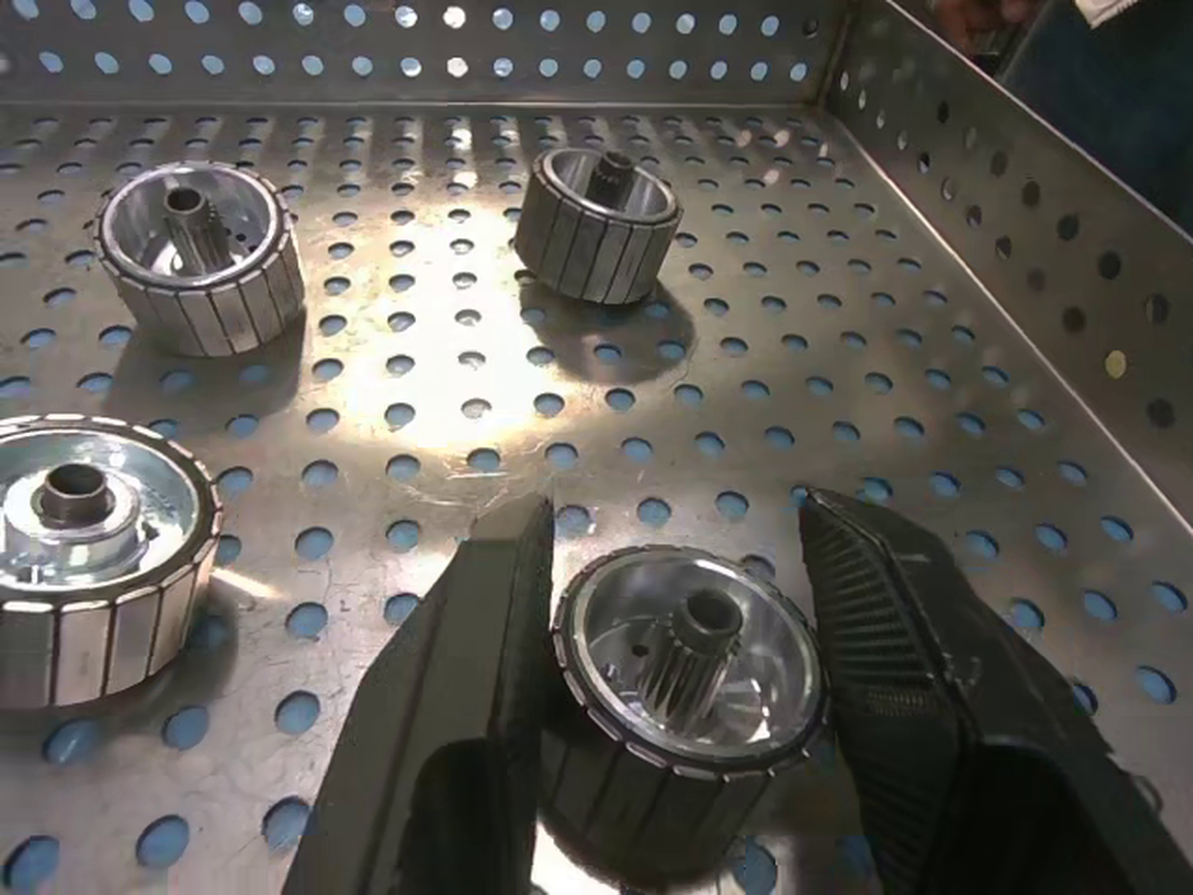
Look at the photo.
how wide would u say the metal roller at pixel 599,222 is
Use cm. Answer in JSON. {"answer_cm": 3.4}
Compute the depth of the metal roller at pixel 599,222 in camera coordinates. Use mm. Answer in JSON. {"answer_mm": 157}
